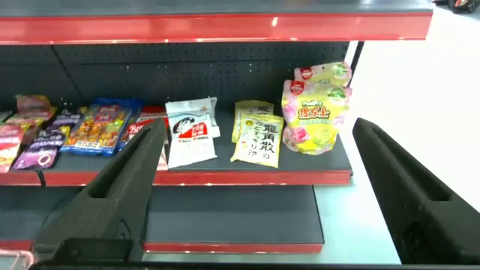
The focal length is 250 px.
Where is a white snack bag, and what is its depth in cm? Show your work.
Pixel: (192, 149)
Edges: (171, 134), (214, 131)
Span in pixels = sqrt((214 - 171)^2 + (134 - 131)^2) = 43 px
Actual span ≈ 12.6 cm
Distance = focal length * actual span / span in pixels = 250 * 12.6 / 43 = 73.3 cm
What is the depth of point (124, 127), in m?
0.788
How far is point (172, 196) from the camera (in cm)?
109.4
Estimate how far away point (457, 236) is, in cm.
6.6
